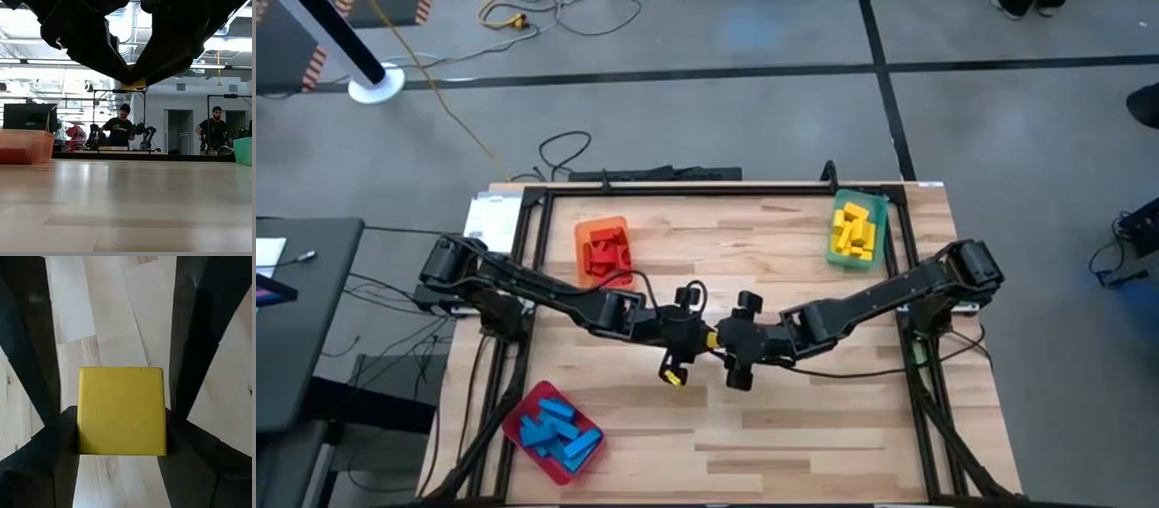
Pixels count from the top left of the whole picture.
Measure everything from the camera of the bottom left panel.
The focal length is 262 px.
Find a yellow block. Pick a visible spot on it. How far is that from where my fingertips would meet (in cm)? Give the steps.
Where the fingertips would meet: pixel (118, 419), depth ≈ 11.0 cm
Yellow block: pixel (121, 411), depth ≈ 8.7 cm
Forward = object depth − fingertip depth = 8.7 − 11.0 = -2.3 cm
Right of the fingertips ≈ -0.1 cm
Down from the fingertips ≈ -0.7 cm
Straight-line distance = √(forward² + right² + down²) = √((-2.3)² + (-0.1)² + (-0.7)²) = 2.4 cm
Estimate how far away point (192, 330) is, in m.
0.09
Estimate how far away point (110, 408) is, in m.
0.09
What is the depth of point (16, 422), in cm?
25.9
